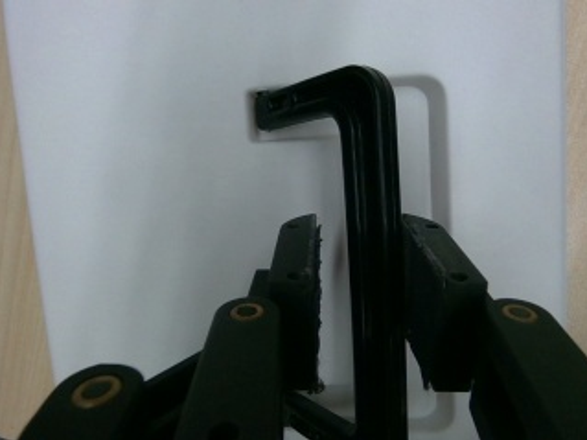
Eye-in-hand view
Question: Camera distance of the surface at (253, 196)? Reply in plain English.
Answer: Approximately 128 mm.

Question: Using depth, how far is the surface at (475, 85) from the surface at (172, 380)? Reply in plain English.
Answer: The distance is about 109 mm.

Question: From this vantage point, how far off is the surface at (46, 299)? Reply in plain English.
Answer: The surface at (46, 299) sits about 145 mm away.

